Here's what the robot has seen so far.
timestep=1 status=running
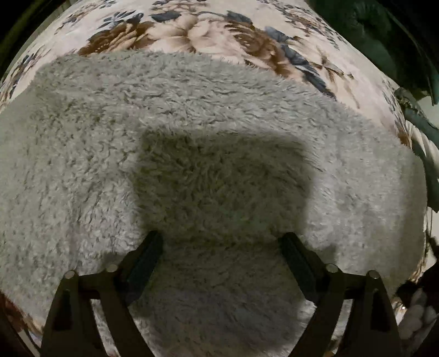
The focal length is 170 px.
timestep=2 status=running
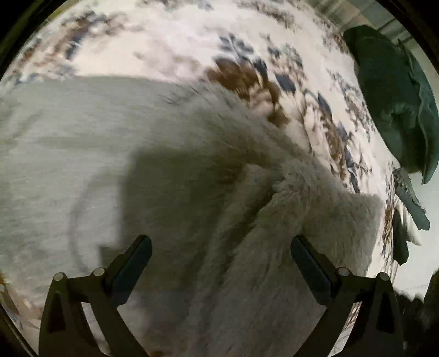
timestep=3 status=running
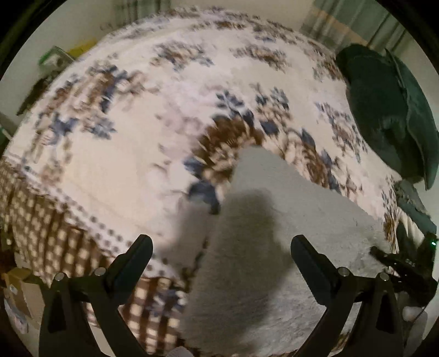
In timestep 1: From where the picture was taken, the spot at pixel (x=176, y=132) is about ten centimetres away.
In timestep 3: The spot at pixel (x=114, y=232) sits twenty-one centimetres from the camera.
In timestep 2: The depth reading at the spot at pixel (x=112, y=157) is fourteen centimetres.
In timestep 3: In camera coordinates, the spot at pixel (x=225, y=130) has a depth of thirty-two centimetres.
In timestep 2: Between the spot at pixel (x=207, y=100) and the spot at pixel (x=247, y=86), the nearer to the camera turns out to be the spot at pixel (x=207, y=100).
